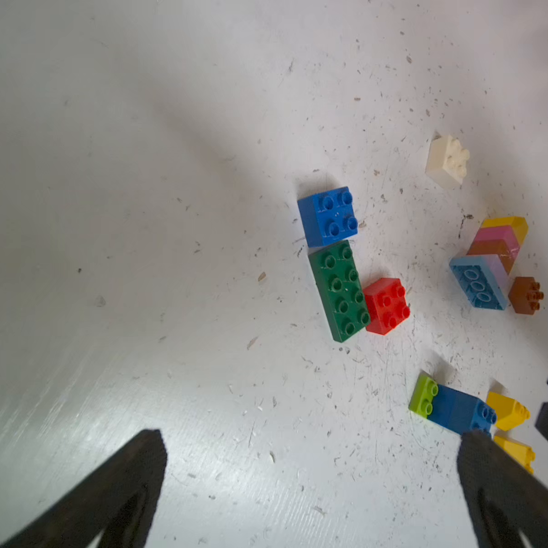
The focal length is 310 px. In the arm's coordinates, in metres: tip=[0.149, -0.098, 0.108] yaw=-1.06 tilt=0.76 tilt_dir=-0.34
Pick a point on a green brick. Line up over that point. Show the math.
Green brick: pixel (333, 265)
Going straight down, the gripper lands at: (211, 366)
Error right in the image ≈ 0.080 m
Error up in the image ≈ 0.056 m
Image right, in the arm's axes = (cos(yaw), sin(yaw)) = (cos(-1.06), sin(-1.06)) = (0.489, -0.872)
Image up, in the arm's axes = (-sin(yaw), cos(yaw)) = (0.872, 0.489)
Move = error right × image right + error up × image up = 0.080 × (0.489, -0.872) + 0.056 × (0.872, 0.489) = (0.088, -0.042) m
Target = tip + move = (0.149, -0.098) + (0.088, -0.042) = (0.237, -0.140) m
Distance to move = √(0.088² + (-0.042)²) = 0.098 m
Lined up before the move (within 0.02 m)? 0.098 ≥ 0.02, so no
